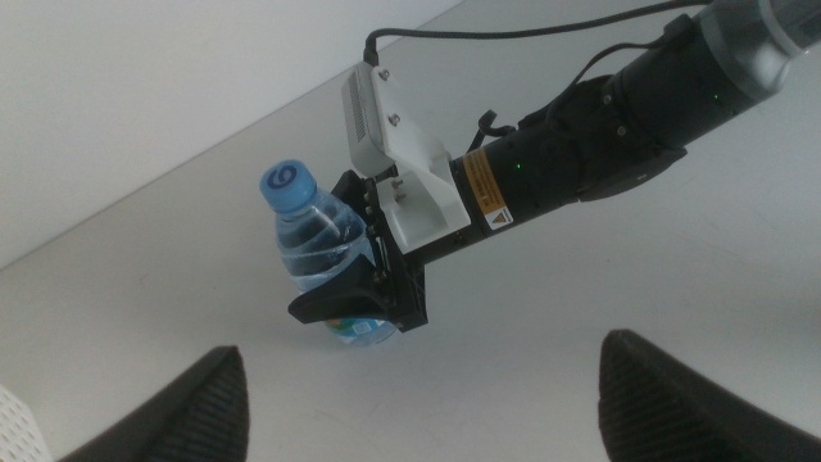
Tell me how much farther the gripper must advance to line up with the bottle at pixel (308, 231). ~23.5 cm
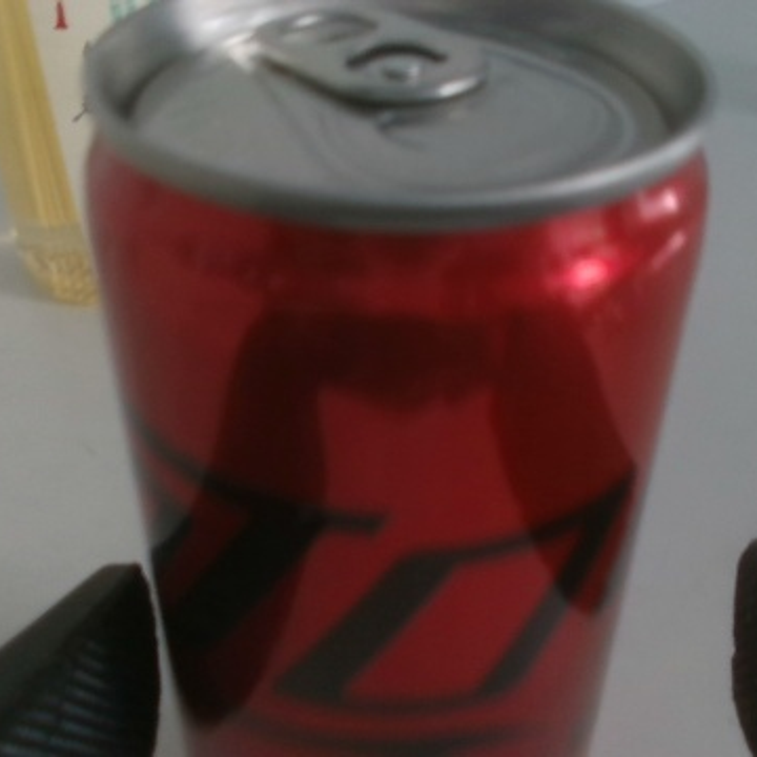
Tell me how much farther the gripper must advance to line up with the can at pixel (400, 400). ~8.1 cm
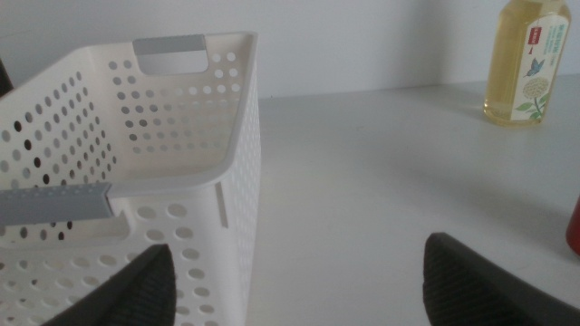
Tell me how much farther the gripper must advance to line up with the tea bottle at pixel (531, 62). ~35.5 cm
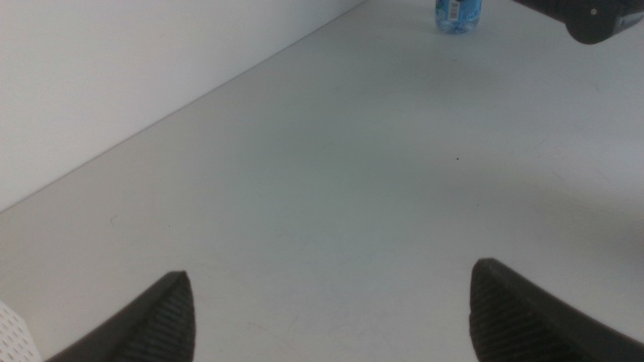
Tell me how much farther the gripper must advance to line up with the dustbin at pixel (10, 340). ~24.4 cm
